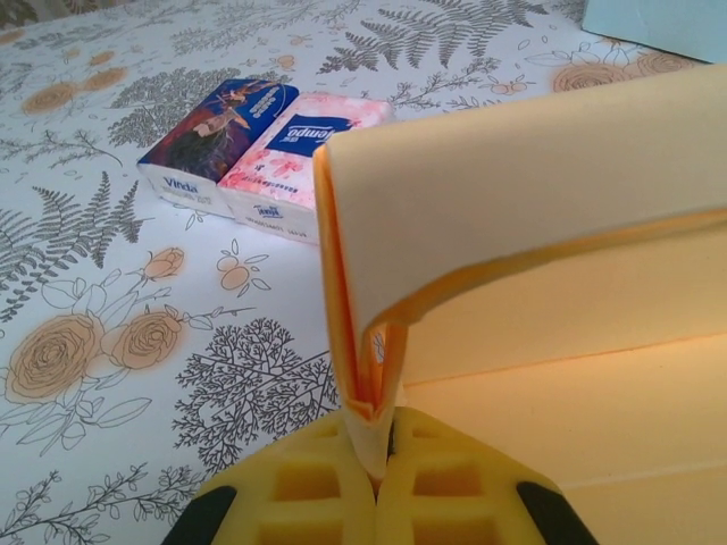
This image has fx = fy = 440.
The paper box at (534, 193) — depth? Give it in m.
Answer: Roughly 0.061 m
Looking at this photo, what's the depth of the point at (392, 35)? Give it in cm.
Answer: Roughly 30.1 cm
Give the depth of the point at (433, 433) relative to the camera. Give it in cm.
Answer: Roughly 7.9 cm
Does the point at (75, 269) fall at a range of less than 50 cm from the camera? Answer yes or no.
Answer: Yes
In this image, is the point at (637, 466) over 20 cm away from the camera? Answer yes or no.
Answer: No
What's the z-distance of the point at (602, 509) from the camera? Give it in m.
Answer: Roughly 0.121 m
